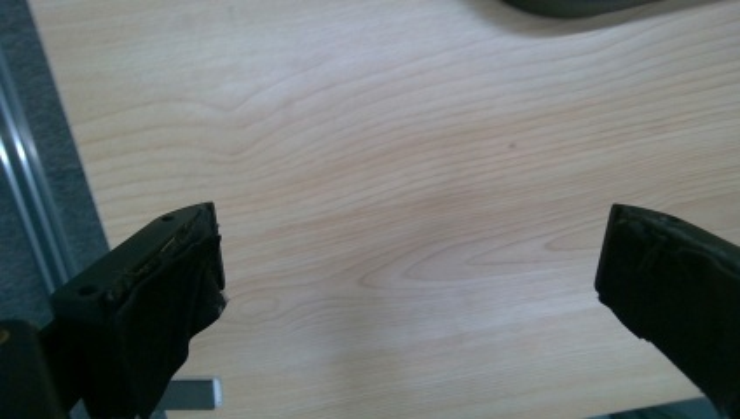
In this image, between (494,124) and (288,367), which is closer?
(494,124)

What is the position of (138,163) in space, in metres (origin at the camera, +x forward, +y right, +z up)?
(0.220, -0.135, 0.027)

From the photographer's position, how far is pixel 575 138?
221 mm

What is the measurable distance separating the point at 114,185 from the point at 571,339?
0.301m

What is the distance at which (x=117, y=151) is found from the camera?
0.719ft

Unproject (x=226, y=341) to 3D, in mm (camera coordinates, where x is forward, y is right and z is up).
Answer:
(240, -91, -85)

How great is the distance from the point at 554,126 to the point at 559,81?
0.025m

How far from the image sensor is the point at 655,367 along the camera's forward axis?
0.249 metres

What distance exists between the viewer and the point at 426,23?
209 millimetres

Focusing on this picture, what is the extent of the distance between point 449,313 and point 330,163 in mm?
120

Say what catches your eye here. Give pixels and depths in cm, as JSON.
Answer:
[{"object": "metal rail", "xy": [35, 217], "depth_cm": 96.7}]

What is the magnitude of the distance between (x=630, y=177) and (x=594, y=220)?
0.109 ft

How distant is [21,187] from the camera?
3.099 feet

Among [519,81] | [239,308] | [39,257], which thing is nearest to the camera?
[519,81]

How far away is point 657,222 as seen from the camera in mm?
75

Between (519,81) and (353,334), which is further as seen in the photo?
(353,334)

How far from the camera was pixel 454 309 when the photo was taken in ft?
0.785

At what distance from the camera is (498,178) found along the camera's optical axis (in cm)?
22.5
